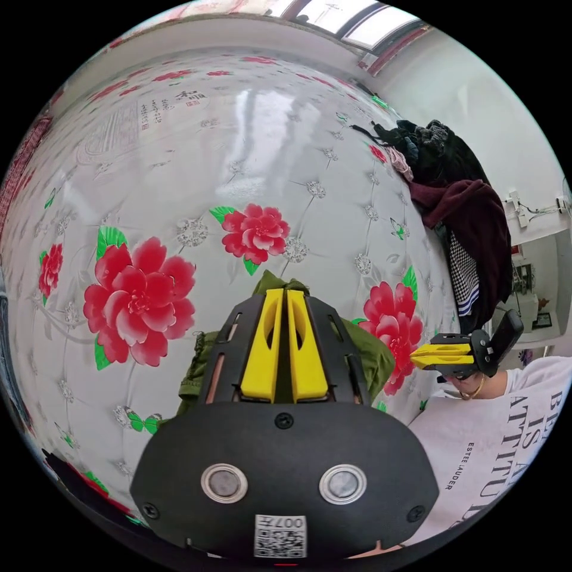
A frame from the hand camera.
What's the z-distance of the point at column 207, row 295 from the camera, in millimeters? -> 167 mm.
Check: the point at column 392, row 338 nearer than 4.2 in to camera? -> No.
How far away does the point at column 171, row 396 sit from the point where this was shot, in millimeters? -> 134 mm.
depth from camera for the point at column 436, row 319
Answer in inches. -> 13.1 in.
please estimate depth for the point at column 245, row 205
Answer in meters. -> 0.198 m.
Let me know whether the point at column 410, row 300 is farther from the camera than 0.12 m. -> Yes.
